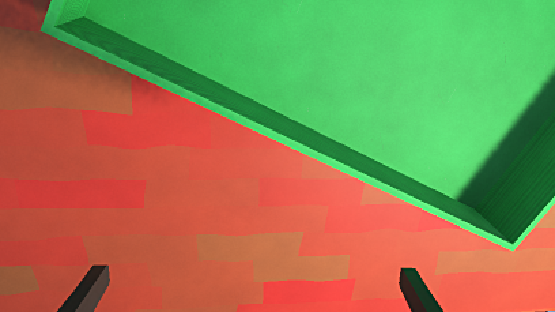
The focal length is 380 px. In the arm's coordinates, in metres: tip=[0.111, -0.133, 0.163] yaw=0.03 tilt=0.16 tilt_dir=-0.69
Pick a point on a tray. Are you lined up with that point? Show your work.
Tray: at (372, 15)
Going straight down, the gripper lands at: (239, 146)
Error right in the picture ≈ 0.075 m
Error up in the picture ≈ 0.080 m
Picture right, in the arm's axes = (cos(yaw), sin(yaw)) = (cos(0.03), sin(0.03)) = (1.000, 0.030)
Picture up, in the arm's axes = (-sin(yaw), cos(yaw)) = (-0.030, 1.000)
Move = error right × picture right + error up × picture up = 0.075 × (1.000, 0.030) + 0.080 × (-0.030, 1.000) = (0.073, 0.082) m
Goal = tip + move = (0.111, -0.133) + (0.073, 0.082) = (0.184, -0.051) m
Distance to move = √(0.073² + 0.082²) = 0.110 m
Lined up (within 0.02 m)? 0.110 ≥ 0.02, so no
